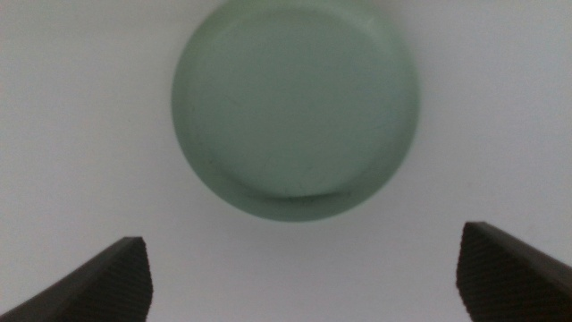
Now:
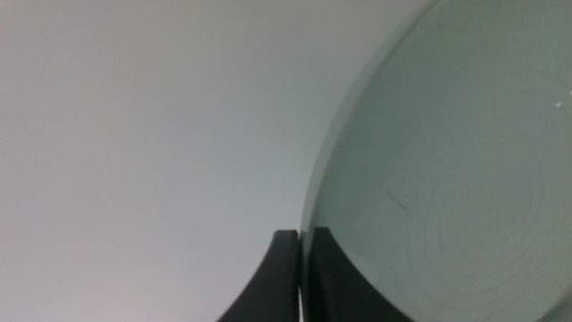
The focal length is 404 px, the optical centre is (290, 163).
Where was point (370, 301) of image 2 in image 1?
on the gripper
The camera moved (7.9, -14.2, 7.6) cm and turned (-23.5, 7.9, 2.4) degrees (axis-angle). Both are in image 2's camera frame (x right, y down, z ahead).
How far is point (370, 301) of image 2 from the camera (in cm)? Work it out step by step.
Same point in image 1: it moves with the camera, so can't triangulate
Depth ≈ 7.7 cm
